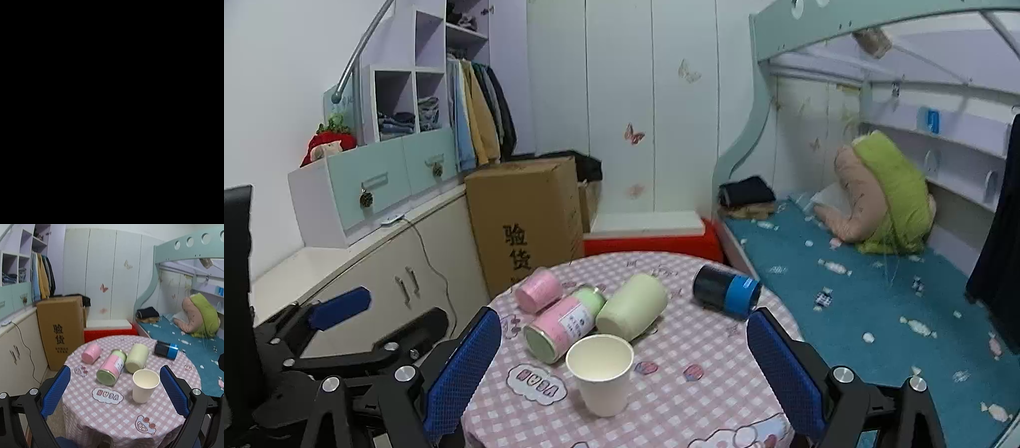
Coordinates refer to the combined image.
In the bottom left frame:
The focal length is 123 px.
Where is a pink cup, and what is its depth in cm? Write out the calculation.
Location: (91, 352)
Opposite edges: (85, 363), (98, 344)
Apparent size = sqrt((98 - 85)**2 + (363 - 344)**2) = 23 px
Actual size ~ 9.6 cm
Distance = focal length * actual size / apparent size = 123 * 9.6 / 23 = 51.3 cm
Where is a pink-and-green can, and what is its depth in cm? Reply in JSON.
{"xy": [111, 367], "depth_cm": 37.9}
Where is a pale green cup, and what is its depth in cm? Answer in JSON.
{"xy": [136, 357], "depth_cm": 42.7}
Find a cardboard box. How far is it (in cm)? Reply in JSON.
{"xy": [61, 332], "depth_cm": 116.9}
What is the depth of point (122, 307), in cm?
194.0
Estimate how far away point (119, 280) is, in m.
1.747
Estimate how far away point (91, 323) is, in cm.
177.2
